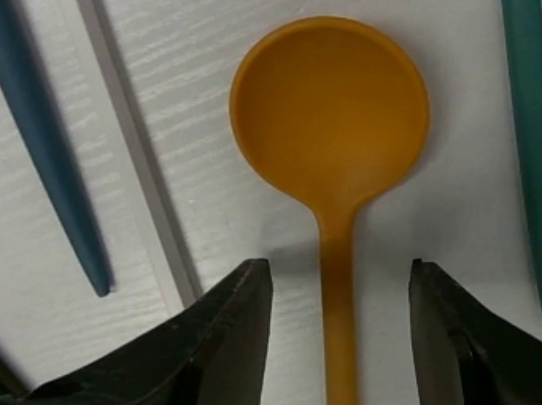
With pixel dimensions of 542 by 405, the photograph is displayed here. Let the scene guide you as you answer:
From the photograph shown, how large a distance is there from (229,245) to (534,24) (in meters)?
0.084

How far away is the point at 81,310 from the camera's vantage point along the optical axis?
0.166 meters

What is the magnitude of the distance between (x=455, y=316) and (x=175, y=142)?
0.247 feet

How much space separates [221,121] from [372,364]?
0.236 ft

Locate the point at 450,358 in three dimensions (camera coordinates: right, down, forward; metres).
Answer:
(0.026, 0.022, 0.087)

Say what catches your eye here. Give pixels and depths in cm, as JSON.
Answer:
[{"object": "orange spoon", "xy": [329, 105], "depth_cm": 12.9}]

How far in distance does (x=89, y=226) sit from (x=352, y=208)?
2.51 inches

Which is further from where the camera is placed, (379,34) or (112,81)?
(112,81)

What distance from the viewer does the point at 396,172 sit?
13.3 centimetres

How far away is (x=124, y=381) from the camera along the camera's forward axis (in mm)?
81

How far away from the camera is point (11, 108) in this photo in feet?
0.478

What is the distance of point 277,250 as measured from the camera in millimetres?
151

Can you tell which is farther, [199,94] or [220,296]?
[199,94]

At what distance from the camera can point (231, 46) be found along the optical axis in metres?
0.135

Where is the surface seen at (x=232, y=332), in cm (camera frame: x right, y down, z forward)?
(-0.6, 2.1, 10.4)

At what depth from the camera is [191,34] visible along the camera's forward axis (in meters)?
0.136

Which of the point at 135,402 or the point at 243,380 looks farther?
the point at 243,380

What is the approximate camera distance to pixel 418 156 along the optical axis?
131 mm
